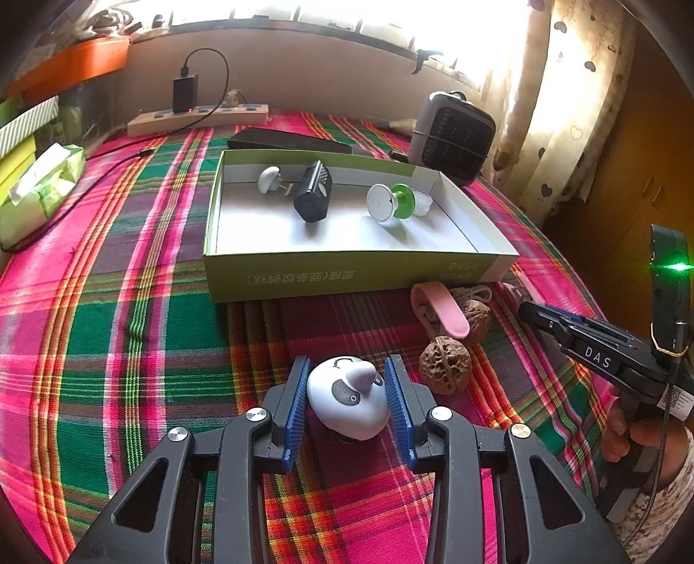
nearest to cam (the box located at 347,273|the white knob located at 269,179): The box
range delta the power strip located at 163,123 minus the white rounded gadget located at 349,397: 19.2 centimeters
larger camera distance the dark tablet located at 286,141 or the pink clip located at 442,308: The dark tablet
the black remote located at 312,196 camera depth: 18.6 centimeters
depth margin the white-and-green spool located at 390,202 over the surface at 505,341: 2.9 centimeters
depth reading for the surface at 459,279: 19.5 centimeters
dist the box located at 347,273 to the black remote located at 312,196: 7.6 centimeters
